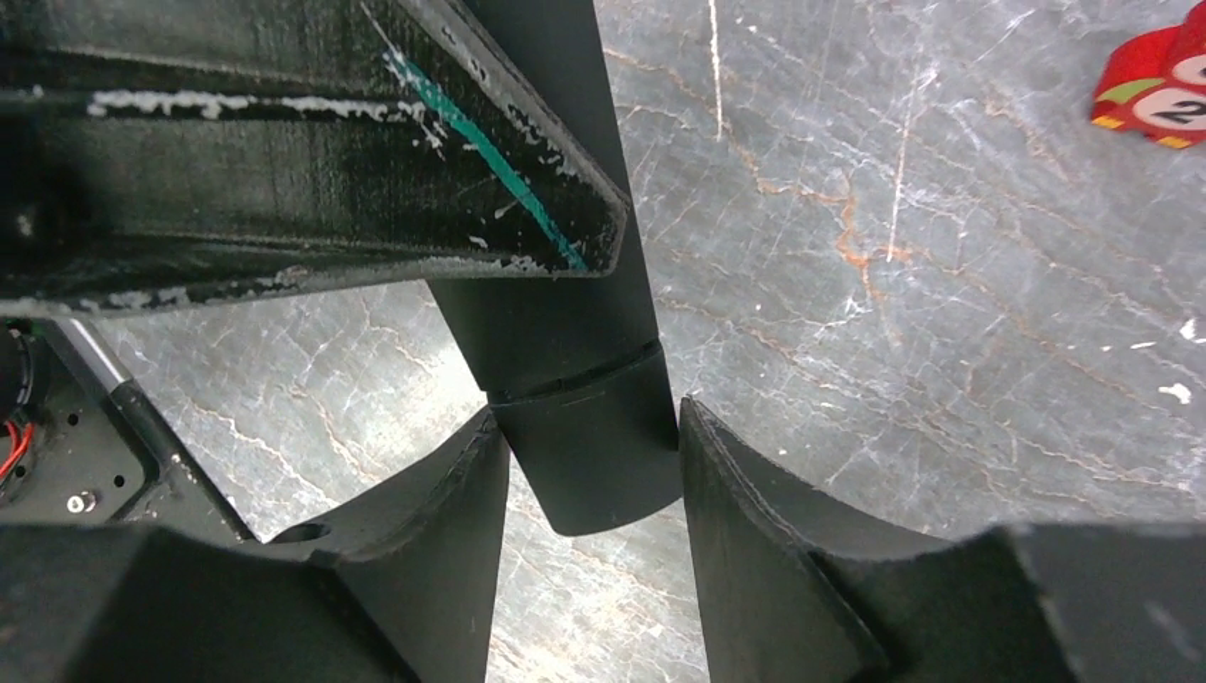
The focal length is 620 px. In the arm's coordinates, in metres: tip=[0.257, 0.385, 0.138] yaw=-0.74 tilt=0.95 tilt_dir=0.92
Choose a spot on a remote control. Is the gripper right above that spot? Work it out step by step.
Remote control: at (569, 327)
Spot straight below the gripper: (594, 413)
Error right in the image: about 0.000 m
Error up in the image: about 0.018 m
Image right, in the arm's axes = (cos(yaw), sin(yaw)) = (cos(-0.74), sin(-0.74)) = (0.738, -0.674)
Image up, in the arm's axes = (-sin(yaw), cos(yaw)) = (0.674, 0.738)
Move = error right * image right + error up * image up = 0.000 * (0.738, -0.674) + 0.018 * (0.674, 0.738) = (0.012, 0.013) m
New position = tip + move = (0.257, 0.385) + (0.012, 0.013) = (0.269, 0.398) m
Length of the move = sqrt(0.012^2 + 0.013^2) = 0.018 m
Lined up (within 0.02 m)? 0.018 < 0.02, so yes
